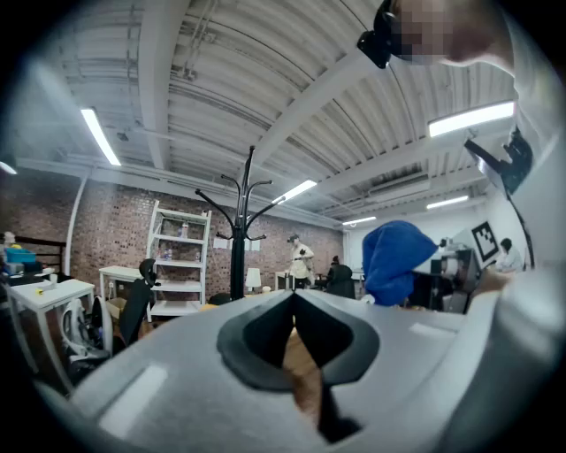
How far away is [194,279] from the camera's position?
2.145 metres

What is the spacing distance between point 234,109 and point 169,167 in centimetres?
194.0

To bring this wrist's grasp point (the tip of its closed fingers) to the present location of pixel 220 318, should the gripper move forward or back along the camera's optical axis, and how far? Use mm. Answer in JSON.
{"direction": "back", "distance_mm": 44}

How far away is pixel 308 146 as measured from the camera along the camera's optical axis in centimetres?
188.9

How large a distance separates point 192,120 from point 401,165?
311.7cm

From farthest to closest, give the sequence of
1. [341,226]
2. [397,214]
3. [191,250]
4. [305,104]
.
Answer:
[341,226] → [397,214] → [191,250] → [305,104]

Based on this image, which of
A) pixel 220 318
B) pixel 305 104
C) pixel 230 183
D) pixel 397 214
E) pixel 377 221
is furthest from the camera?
pixel 377 221

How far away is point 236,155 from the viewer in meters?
2.063

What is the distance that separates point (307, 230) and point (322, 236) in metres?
0.785

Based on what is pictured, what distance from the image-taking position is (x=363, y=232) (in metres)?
4.512

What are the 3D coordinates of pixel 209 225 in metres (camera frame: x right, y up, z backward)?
(-1.360, -0.013, -2.069)

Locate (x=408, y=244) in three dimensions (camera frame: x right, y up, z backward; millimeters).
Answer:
(158, -27, -141)

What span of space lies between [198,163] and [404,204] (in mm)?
5662

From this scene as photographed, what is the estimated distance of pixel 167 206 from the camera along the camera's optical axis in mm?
2066

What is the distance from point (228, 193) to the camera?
264.5 cm

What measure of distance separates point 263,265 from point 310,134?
113.23 inches

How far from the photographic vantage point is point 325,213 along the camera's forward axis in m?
4.359

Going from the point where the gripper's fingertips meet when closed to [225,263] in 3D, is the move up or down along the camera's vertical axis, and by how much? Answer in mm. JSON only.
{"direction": "down", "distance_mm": 773}

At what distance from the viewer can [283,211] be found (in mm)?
3766

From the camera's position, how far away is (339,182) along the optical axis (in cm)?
250.8

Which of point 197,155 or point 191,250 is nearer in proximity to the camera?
point 197,155

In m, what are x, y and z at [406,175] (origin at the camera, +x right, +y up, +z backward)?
(2.550, 1.063, -2.245)

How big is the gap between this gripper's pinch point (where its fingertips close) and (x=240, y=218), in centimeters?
46.3

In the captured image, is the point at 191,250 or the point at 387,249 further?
the point at 191,250

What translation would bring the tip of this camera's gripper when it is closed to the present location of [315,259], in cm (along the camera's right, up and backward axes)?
(86.7, -112.8, -420.8)

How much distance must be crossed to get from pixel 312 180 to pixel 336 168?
91.3 centimetres
